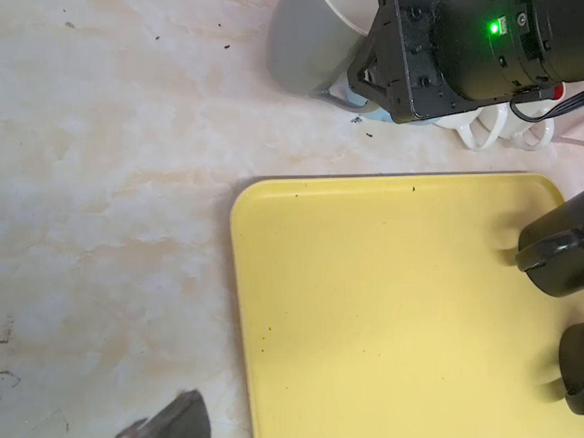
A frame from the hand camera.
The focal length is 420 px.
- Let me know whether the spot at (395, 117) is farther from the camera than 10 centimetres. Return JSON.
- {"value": true}
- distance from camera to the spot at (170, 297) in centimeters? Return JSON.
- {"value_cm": 31.0}
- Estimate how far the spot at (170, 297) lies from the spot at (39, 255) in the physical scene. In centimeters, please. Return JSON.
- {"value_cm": 7.5}
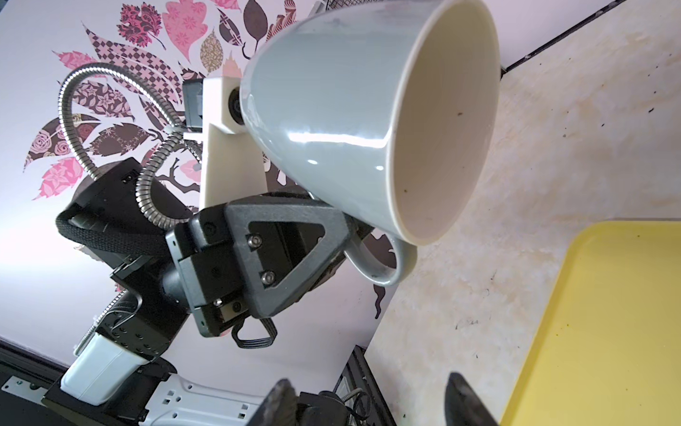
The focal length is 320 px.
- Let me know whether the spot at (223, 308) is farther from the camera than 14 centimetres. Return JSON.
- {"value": true}
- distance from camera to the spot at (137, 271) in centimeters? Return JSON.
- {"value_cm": 27.5}
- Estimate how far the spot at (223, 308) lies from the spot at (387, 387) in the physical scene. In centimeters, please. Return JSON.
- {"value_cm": 46.2}
